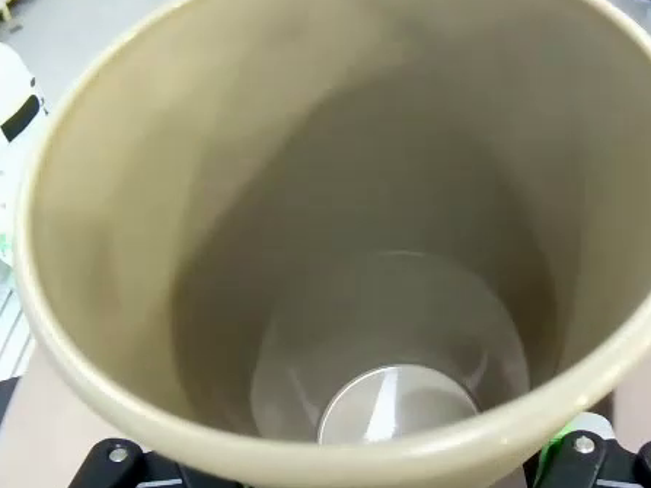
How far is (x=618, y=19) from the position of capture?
0.254ft

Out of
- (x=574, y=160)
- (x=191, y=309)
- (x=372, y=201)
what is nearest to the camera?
(x=574, y=160)

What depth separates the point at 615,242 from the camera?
89 millimetres

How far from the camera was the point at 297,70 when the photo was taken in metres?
0.118

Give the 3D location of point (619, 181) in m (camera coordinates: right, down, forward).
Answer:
(0.054, -0.011, 0.086)

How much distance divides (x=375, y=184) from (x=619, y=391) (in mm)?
328

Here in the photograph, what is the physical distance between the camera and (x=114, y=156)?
0.096 meters

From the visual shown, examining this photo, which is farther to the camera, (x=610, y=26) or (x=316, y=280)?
(x=316, y=280)

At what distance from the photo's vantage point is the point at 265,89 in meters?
0.118

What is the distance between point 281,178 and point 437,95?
0.044 m

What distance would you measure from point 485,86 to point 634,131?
0.041 meters

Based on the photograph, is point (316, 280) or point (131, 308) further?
point (316, 280)

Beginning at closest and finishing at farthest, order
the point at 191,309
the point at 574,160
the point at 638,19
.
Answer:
the point at 574,160
the point at 191,309
the point at 638,19

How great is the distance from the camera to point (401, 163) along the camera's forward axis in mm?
136

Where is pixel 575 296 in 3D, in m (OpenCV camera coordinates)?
(0.056, 0.012, 0.110)

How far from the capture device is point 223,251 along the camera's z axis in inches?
5.19

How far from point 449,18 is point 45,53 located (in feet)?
8.489

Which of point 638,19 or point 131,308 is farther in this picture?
point 638,19

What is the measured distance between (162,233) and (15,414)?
34.8cm

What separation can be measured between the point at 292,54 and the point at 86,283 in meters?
0.067

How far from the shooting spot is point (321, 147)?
13.2 centimetres

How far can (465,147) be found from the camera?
126mm

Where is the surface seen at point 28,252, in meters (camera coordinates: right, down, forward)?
(-0.042, 0.002, 0.067)
